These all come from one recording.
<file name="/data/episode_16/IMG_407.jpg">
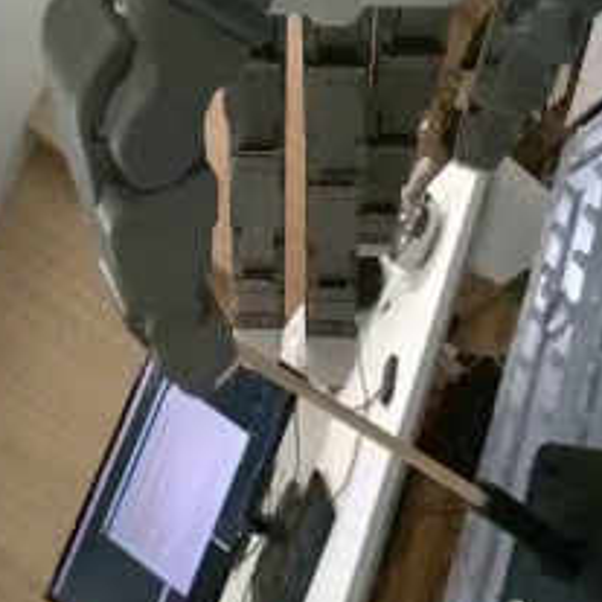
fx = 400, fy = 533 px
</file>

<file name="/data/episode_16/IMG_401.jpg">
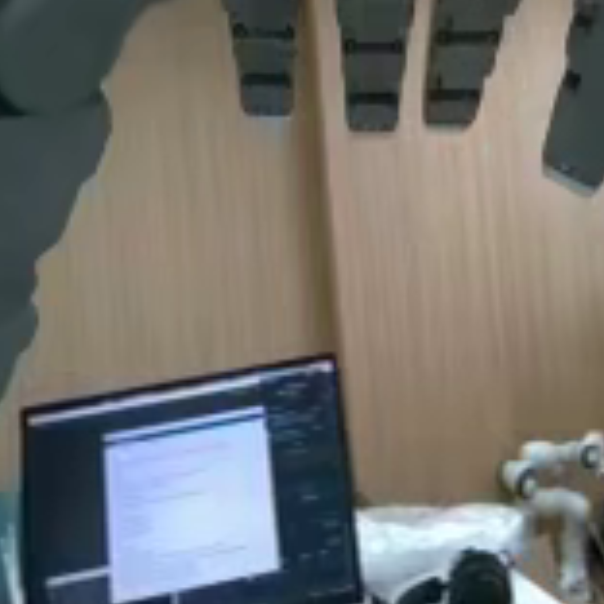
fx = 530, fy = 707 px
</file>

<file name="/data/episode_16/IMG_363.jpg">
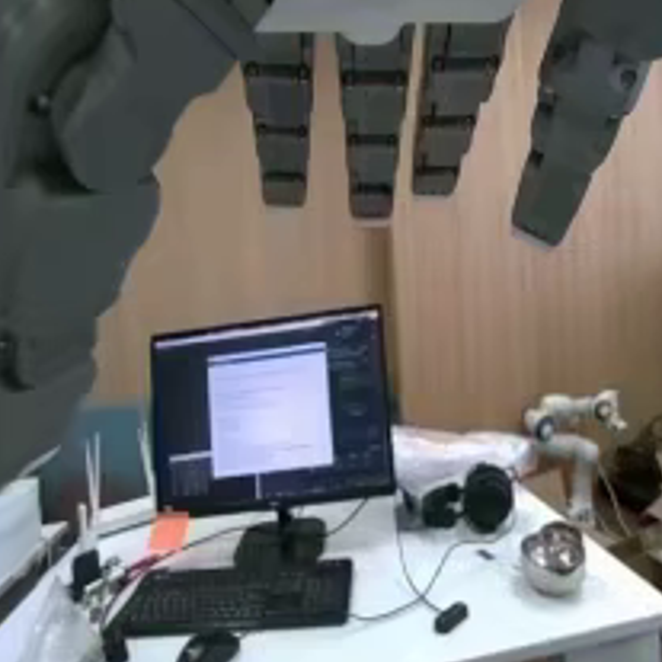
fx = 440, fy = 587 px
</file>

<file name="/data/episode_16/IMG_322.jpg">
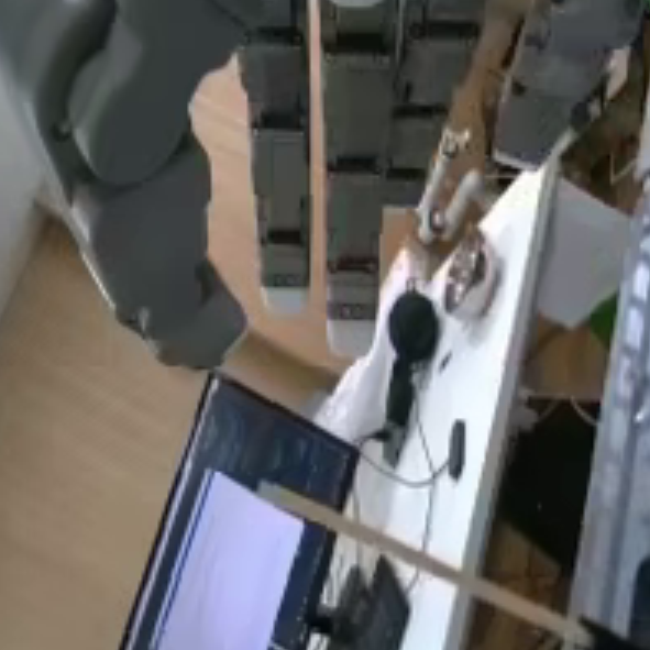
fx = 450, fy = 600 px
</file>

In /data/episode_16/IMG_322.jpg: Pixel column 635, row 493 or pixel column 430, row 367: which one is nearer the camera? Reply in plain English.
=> It looks like pixel column 635, row 493 is nearer.
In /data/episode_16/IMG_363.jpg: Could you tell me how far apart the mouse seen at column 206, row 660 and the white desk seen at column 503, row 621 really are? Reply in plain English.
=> My estimate is 18.8 inches.
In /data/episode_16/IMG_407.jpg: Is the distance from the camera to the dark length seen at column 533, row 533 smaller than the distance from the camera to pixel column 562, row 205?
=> yes
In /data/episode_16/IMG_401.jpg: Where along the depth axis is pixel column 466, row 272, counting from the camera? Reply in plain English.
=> Looks like 107.7 inches.
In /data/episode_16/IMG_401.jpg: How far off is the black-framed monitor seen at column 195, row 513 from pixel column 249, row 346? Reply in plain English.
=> Estimated: 67.6 inches.
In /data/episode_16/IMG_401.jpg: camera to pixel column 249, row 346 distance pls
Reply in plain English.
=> Depth: 103.0 inches.
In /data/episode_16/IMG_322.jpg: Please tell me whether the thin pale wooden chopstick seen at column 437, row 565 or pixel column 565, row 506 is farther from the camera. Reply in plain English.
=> Pixel column 565, row 506.
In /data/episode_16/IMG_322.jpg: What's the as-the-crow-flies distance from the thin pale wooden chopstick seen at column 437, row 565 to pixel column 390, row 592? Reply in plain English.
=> Roughly 22.4 inches.
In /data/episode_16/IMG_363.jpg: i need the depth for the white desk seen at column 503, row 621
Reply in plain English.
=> 27.5 inches.
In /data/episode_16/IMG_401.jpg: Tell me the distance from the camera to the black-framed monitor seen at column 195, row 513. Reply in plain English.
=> I'd say 35.6 inches.
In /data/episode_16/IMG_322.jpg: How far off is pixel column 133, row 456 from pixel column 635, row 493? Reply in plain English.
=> That's roughly 102.5 inches.
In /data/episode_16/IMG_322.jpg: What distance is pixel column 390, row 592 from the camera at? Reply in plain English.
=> Close to 27.0 inches.
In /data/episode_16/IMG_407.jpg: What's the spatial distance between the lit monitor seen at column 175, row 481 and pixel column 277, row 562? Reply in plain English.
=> About 9.8 inches.
